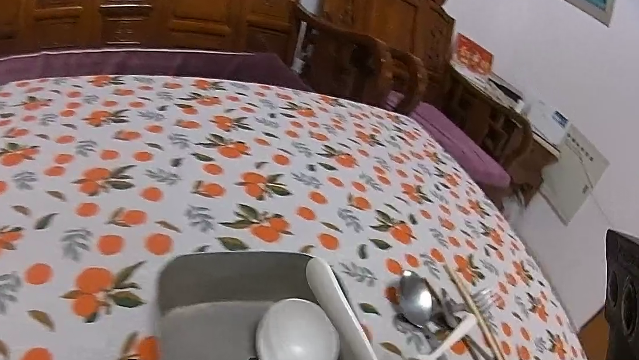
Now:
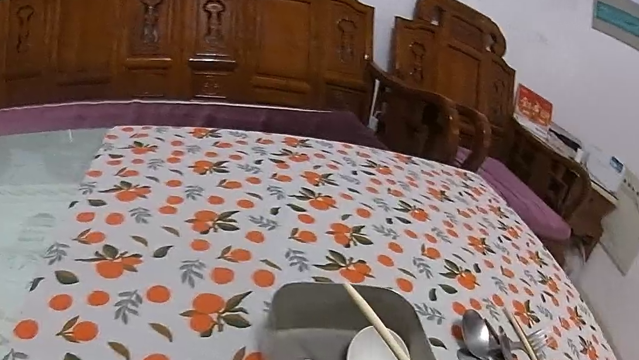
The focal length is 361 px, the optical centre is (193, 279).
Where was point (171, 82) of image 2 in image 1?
[82, 30]
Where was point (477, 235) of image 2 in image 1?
[412, 182]
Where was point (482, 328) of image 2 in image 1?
[421, 290]
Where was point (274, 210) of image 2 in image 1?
[176, 161]
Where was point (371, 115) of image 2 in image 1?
[296, 57]
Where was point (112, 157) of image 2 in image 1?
[2, 117]
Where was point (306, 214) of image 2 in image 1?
[214, 163]
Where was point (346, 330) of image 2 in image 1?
[258, 302]
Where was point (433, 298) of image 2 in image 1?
[363, 256]
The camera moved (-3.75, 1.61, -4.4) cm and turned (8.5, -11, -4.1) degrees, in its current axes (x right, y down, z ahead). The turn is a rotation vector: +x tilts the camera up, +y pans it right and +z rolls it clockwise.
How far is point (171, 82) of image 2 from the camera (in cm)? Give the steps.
Same point in image 1: (82, 30)
Lens distortion: too large to triangulate
Depth by eye ~ 112.0 cm
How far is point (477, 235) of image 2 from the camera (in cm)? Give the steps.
Same point in image 1: (412, 182)
Lens distortion: too large to triangulate
Depth by eye ~ 43.9 cm
